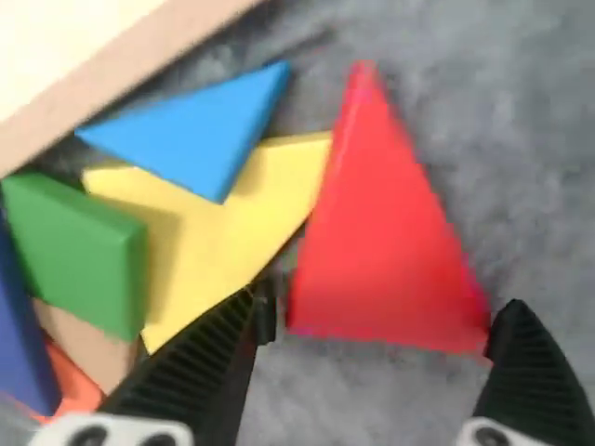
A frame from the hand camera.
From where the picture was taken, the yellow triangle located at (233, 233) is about 4.2 inches away.
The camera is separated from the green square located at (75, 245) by 3.9 inches.
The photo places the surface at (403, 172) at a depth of 3.9 inches.
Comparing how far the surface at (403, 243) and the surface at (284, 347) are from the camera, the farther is the surface at (284, 347).
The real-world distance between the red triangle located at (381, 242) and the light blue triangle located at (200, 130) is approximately 2.0 inches.
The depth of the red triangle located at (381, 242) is 4.2 inches.
